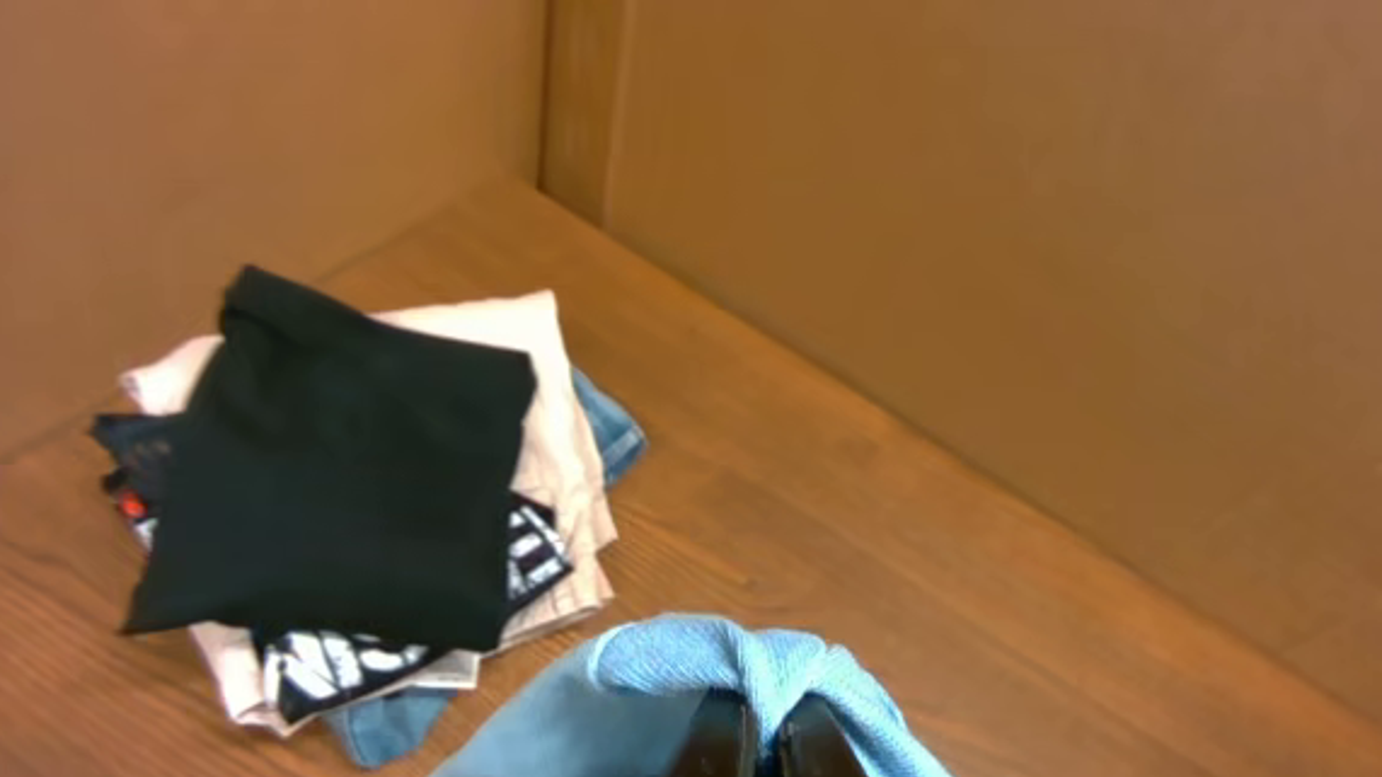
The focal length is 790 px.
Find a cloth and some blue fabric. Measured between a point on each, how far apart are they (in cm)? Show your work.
Cloth: pixel (335, 516), depth ≈ 43.3 cm
Blue fabric: pixel (383, 727), depth ≈ 48.0 cm
Offset across the image ≈ 13.5 cm
Depth offset = 48.0 - 43.3 = 4.7 cm
Straight-line distance = √(offset across the image² + depth offset²) = √(13.5² + 4.7²) = 14.3 cm
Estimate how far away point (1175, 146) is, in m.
0.53
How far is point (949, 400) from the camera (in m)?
0.76
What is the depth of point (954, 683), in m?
0.64
